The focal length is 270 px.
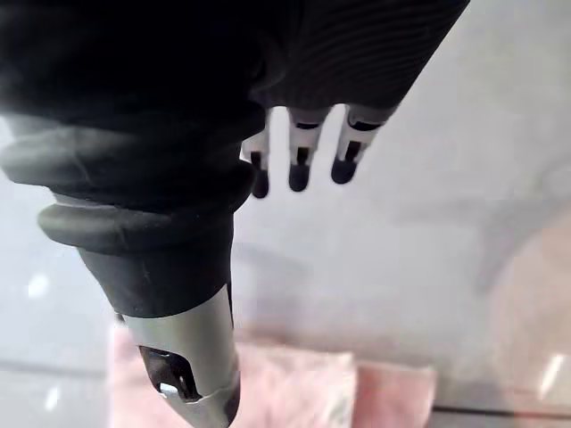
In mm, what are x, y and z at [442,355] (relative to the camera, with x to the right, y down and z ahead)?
(235, 189, 391)

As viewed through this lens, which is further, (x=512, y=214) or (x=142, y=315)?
(x=512, y=214)

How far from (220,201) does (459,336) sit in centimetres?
45.1

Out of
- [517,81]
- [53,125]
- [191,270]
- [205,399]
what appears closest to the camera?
[53,125]

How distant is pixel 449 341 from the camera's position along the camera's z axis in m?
0.39

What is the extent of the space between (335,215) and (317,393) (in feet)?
0.76

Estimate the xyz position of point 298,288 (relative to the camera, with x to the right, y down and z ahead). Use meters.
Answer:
(0.028, 0.090, 0.379)

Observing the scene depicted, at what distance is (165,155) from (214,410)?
0.302 ft

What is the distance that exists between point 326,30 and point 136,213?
5.7 cm

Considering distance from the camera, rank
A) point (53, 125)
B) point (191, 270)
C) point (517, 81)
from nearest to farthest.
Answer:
point (53, 125) → point (191, 270) → point (517, 81)

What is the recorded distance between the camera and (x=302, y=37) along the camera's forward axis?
62 millimetres

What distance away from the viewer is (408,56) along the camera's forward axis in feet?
0.23

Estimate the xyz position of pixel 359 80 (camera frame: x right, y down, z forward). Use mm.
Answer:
(23, -41, 78)

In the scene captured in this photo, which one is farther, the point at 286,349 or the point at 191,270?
the point at 286,349

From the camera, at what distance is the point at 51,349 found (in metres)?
0.40

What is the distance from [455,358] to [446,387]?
48 millimetres

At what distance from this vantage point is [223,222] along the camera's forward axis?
2.60 inches

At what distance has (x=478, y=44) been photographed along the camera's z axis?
321mm

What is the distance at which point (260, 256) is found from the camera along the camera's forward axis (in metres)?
0.37

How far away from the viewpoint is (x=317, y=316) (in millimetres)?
387

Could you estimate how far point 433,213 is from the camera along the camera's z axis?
35.2 centimetres

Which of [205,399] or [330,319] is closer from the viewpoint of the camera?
[205,399]

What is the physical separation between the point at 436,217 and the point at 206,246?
36.3cm
